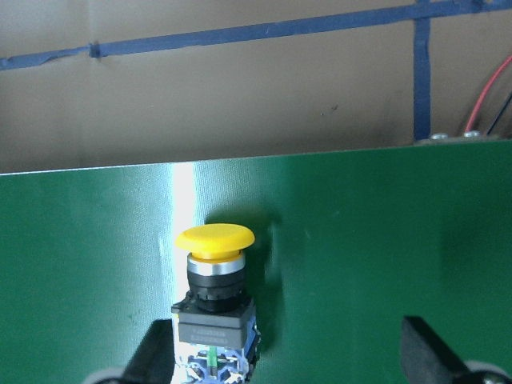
Prompt: The yellow button at (214, 293): how far in front of the fingers, along the direction the hand points?
a: 11 mm
b: 21 mm
Response: b

Prompt: From the hand camera, give the yellow button at (214, 293)'s vertical offset from the gripper centerline.
Response: up by 6 mm

Prompt: Is the yellow button at (214, 293) left or right of the robot hand?
a: left
b: right
Response: a

